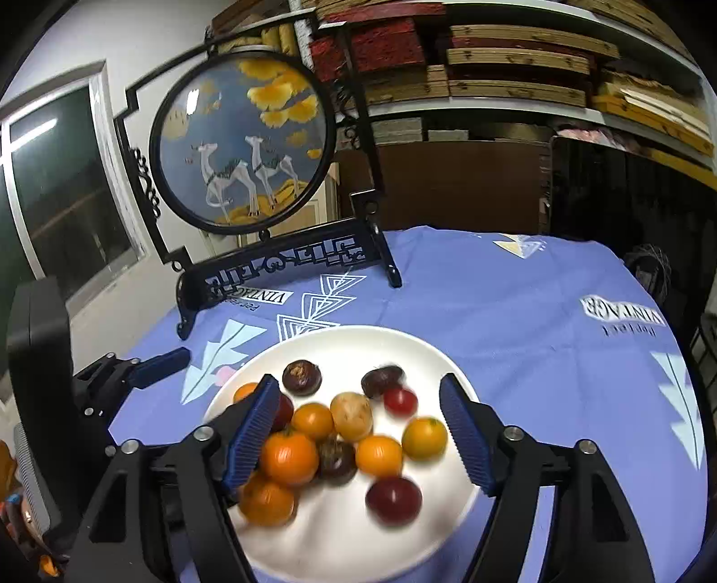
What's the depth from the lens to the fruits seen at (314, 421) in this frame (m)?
~0.208 metres
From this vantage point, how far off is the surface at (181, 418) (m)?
~0.267 metres
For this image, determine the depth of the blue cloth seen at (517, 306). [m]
~0.317 metres
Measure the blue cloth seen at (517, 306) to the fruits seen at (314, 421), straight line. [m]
~0.280 metres
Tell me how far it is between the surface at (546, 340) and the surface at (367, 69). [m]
~1.038 metres
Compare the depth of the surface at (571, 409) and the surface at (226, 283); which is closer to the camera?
the surface at (571, 409)
